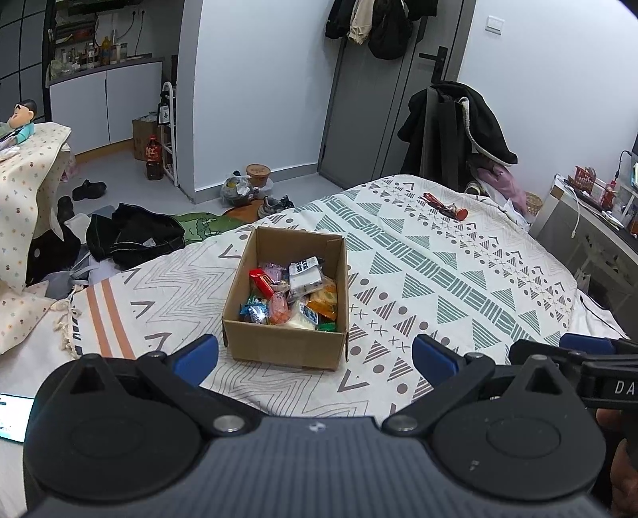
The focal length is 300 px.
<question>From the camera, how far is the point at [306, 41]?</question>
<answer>1272 millimetres</answer>
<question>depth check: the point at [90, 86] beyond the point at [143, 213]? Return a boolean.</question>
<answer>True</answer>
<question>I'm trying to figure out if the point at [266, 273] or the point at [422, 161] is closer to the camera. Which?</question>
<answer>The point at [266, 273]</answer>
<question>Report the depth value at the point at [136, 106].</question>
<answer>1792 millimetres</answer>
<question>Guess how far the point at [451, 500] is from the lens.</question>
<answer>36 millimetres</answer>
